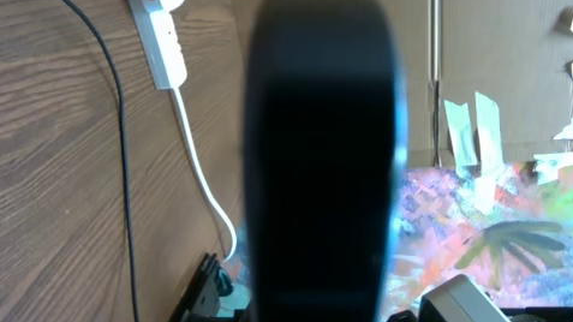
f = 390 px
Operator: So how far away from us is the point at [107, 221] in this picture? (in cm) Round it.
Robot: 43 cm
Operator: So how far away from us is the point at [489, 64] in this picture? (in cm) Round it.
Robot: 84 cm
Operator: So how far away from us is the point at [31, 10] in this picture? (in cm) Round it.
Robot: 36 cm
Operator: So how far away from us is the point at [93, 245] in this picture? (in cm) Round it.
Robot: 41 cm
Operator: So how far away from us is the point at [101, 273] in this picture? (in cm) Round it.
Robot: 42 cm
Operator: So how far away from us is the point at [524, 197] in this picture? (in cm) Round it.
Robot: 97 cm
